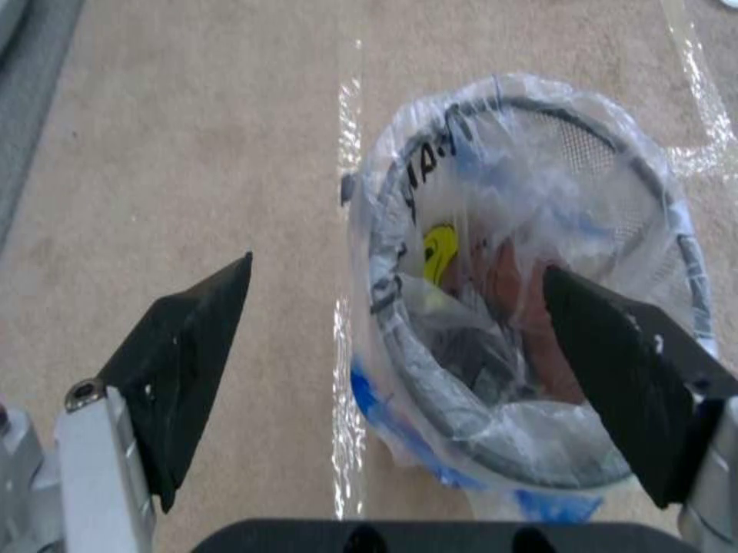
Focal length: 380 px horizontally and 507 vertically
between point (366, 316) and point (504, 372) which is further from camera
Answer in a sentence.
Between point (504, 372) and point (366, 316), the one that lies farther from the camera is point (504, 372).

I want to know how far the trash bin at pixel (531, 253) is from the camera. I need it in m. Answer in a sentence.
The trash bin at pixel (531, 253) has a depth from the camera of 0.385 m.

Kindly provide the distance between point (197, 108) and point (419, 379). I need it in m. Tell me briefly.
Point (197, 108) and point (419, 379) sit about 0.616 m from each other.

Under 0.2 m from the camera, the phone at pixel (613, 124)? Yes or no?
I can't spot any phone.

